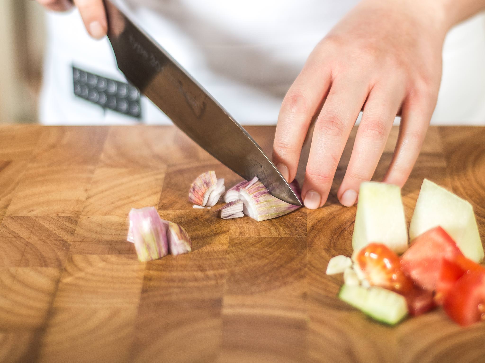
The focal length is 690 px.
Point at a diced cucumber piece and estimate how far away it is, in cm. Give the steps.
Position in the image: (447, 218)
Edges: (419, 194), (483, 253)
Size in pixels = √((483 - 419)² + (253 - 194)²) = 87 px
Real size ≈ 4.1 cm
Depth = focal length · real size / size in pixels = 690 · 4.1 / 87 = 32.5 cm
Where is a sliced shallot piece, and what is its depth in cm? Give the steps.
Position in the image: (265, 201)
Edges: (239, 197), (299, 206)
Size in pixels = √((299 - 239)² + (206 - 197)²) = 61 px
Real size ≈ 3.1 cm
Depth = focal length · real size / size in pixels = 690 · 3.1 / 61 = 35.1 cm
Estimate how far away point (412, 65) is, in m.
0.363
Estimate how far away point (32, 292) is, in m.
0.319
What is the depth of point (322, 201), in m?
0.354
